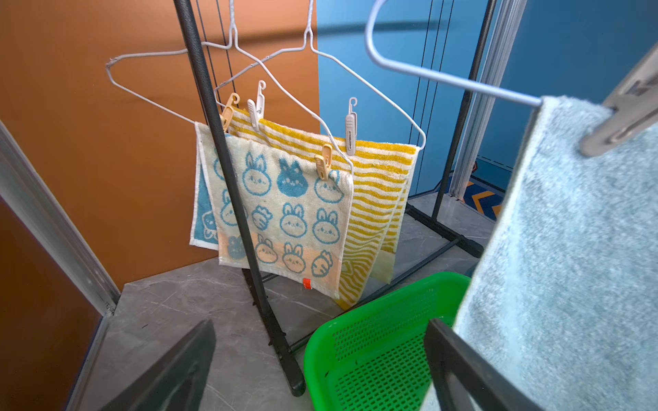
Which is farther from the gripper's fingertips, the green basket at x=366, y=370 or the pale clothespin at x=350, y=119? The green basket
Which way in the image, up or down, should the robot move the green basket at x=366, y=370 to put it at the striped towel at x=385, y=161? Up
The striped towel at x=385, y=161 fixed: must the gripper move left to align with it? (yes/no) No
